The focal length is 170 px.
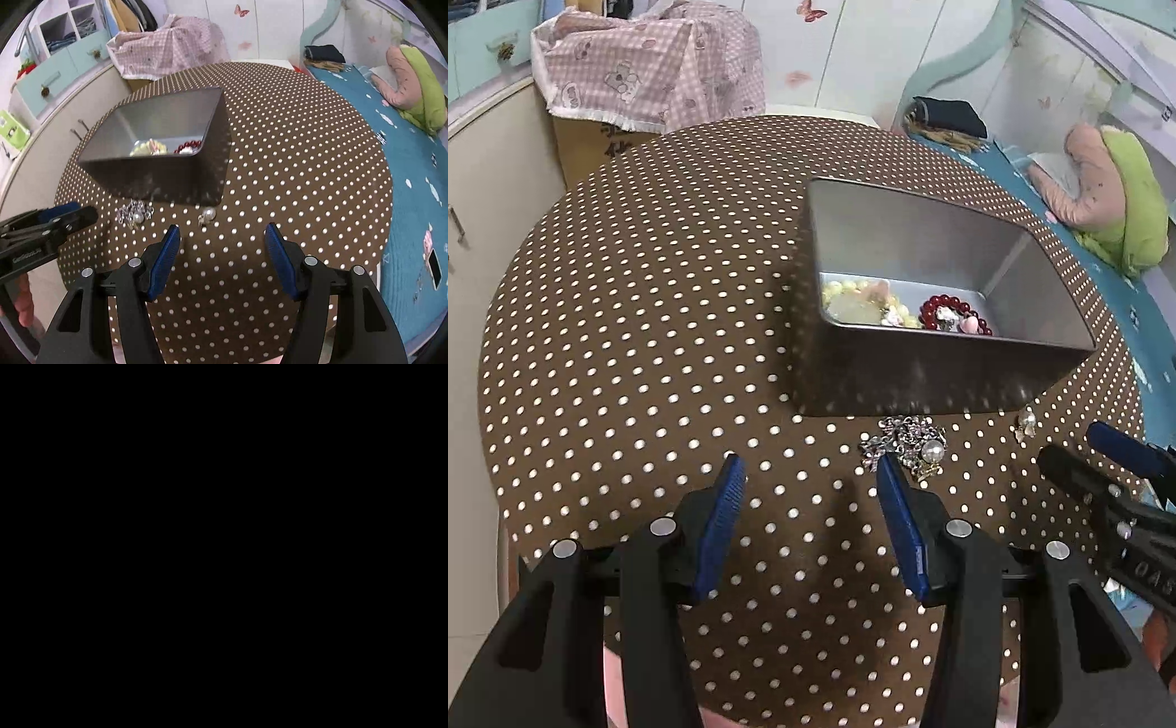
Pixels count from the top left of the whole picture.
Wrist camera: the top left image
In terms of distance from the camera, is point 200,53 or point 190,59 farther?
point 200,53

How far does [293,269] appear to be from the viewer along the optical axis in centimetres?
7.0

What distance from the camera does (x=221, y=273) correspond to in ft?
0.406

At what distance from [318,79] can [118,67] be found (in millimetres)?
1308

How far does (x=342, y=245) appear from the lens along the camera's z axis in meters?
0.115

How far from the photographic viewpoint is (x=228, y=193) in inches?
6.42

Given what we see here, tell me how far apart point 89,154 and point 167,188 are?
10.8 centimetres

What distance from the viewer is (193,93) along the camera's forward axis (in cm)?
15.7

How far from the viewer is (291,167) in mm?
167

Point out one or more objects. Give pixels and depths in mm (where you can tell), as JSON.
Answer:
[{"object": "silver pearl brooch", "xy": [136, 214], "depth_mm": 156}, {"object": "phone", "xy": [436, 269]}, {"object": "round brown dotted table", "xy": [294, 157], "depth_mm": 173}, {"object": "pink-green pillow", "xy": [414, 89]}, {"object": "yellow-green bead bracelet", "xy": [145, 148]}, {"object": "silver metal box", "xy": [157, 182], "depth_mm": 132}]

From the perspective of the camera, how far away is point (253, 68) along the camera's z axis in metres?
0.331

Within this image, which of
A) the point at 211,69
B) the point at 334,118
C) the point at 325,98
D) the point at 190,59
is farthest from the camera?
the point at 190,59

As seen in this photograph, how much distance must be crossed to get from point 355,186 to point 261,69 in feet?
1.075

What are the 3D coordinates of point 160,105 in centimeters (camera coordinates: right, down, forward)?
(-6.9, -9.1, 17.4)

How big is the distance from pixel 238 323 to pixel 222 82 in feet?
1.213

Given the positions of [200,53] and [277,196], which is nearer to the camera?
[277,196]

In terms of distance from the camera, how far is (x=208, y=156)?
11.5 centimetres

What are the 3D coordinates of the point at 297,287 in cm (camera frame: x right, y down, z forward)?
(3.3, 4.4, 6.0)
